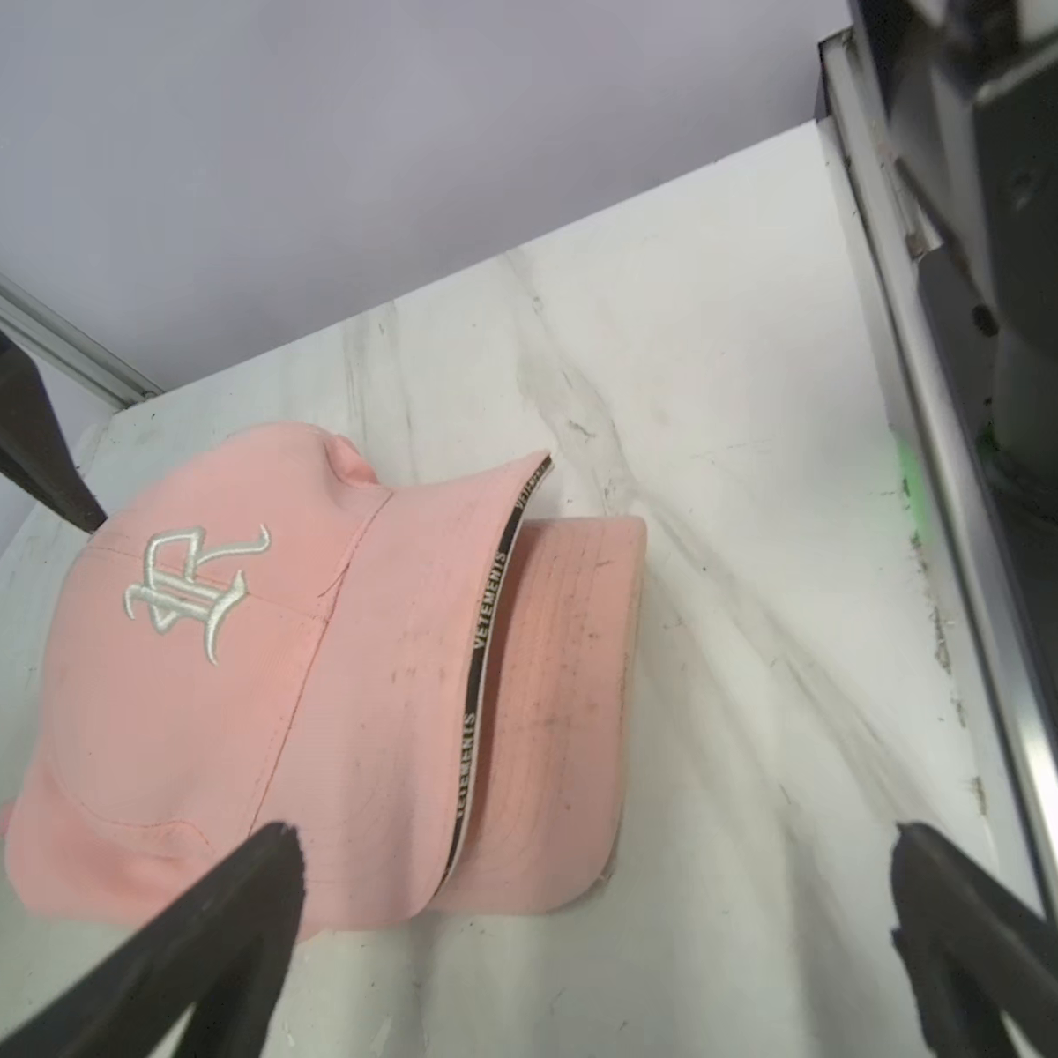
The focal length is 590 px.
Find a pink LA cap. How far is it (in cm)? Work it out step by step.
Position in the image: (343, 655)
Opposite edges: (302, 934), (349, 442)
Size in the image = sqrt((349 - 302)**2 + (934 - 442)**2) = 494 px
Actual size ~ 18.4 cm
Distance from the camera = focal length * actual size / size in the image = 590 * 18.4 / 494 = 22.0 cm
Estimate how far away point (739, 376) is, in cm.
27.1
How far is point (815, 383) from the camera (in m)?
0.251
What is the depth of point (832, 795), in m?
0.172
